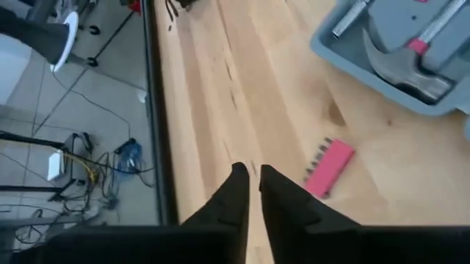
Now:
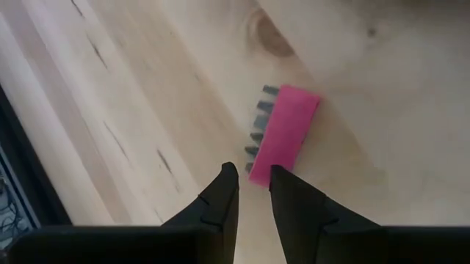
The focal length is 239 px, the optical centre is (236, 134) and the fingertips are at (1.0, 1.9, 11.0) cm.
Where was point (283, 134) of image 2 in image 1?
[330, 164]
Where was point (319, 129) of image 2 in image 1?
[351, 167]
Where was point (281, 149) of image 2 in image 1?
[327, 173]
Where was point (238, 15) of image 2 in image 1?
[319, 99]
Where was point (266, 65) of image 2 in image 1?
[330, 128]
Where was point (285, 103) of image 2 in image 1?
[335, 148]
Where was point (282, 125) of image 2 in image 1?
[331, 159]
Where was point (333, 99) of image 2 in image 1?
[362, 153]
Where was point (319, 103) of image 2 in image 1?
[354, 153]
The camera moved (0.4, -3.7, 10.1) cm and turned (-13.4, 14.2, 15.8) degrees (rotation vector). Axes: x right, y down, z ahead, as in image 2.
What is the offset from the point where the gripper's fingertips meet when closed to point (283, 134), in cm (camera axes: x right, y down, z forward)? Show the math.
Match in image 1: (330, 164)
Lens distortion: small
With the camera's turn undone = (330, 164) rotated by (13.4, -14.2, -15.8) degrees = (264, 91)
Disparity in y = 91 - 134 = -43 px
Pixels from centre = 91 - 134 = -43 px
Depth = (focal length * move down - pixels from centre * move ahead) / disparity = (239 * (-3.7) - (-43) * 10.1) / (-43) = (-884.3 - (-434.3)) / (-43) = -450 / (-43) = 10.5 cm
Right of the camera = (x - centre x) * depth / focal length = (283 - 236) * 10.5 / 239 = 2.1 cm
Down from the camera = (y - centre y) * depth / focal length = (134 - 134) * 10.5 / 239 = 0.0 cm
Offset = (right, down, depth) - fingertips = (2.1, 0.0, 10.5) - (1.0, 1.9, 11.0) = (1.1, -1.9, -0.5) cm
Would closing now pinch that exact spot? no
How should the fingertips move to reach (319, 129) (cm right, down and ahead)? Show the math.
Match in image 1: (351, 167)
Lens distortion: too large to triangulate
Estimated depth ≈ 11.2 cm
Right of the camera = (x - centre x) * depth / focal length = (319 - 236) * 11.2 / 239 = 3.9 cm
Down from the camera = (y - centre y) * depth / focal length = (129 - 134) * 11.2 / 239 = -0.2 cm
Offset = (right, down, depth) - fingertips = (3.9, -0.2, 11.2) - (1.0, 1.9, 11.0) = (2.9, -2.1, 0.2) cm
Would closing now pinch that exact spot? no
